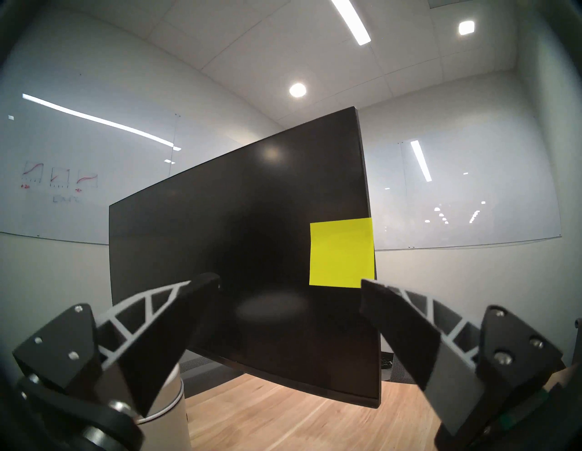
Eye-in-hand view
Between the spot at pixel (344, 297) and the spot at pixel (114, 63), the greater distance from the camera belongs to the spot at pixel (114, 63).
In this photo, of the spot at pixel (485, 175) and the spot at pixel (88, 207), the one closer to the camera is the spot at pixel (88, 207).
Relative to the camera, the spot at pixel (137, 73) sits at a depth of 1.6 m.
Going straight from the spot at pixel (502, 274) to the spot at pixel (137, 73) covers 3.7 m.
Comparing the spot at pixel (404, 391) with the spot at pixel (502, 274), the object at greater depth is the spot at pixel (502, 274).
